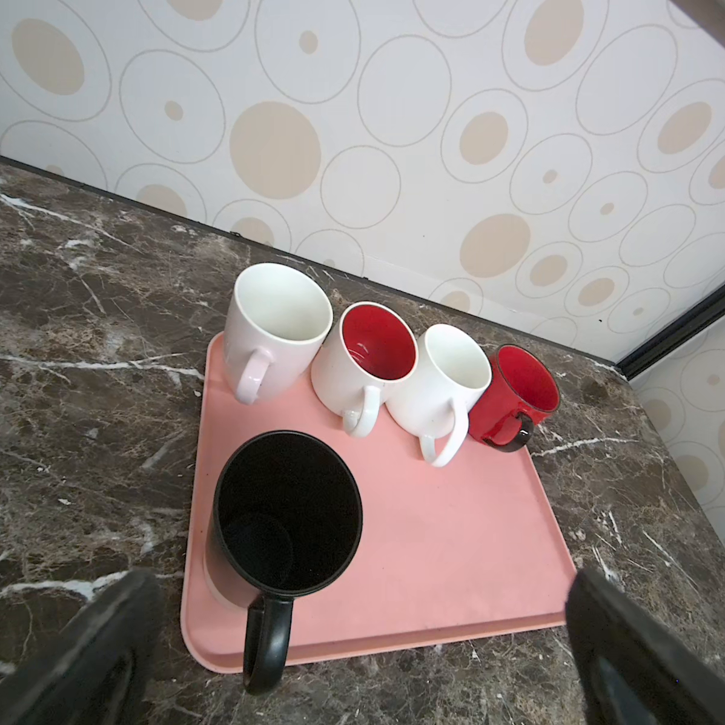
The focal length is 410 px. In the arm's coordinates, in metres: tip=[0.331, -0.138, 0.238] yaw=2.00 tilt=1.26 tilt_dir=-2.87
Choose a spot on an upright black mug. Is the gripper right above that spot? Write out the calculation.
Upright black mug: pixel (286, 512)
Where the gripper would land: (189, 707)
Offset right in the picture ≈ 0.037 m
Offset up in the picture ≈ 0.107 m
Picture right, in the arm's axes = (cos(yaw), sin(yaw)) = (cos(2.00), sin(2.00)) = (-0.416, 0.909)
Picture up, in the arm's axes = (-sin(yaw), cos(yaw)) = (-0.909, -0.416)
Move = offset right * picture right + offset up * picture up = 0.037 * (-0.416, 0.909) + 0.107 * (-0.909, -0.416) = (-0.113, -0.011) m
Target = tip + move = (0.331, -0.138) + (-0.113, -0.011) = (0.218, -0.149) m
Length of the move = sqrt((-0.113)^2 + (-0.011)^2) = 0.114 m
Lined up (within 0.02 m)? 0.114 >= 0.02, so no
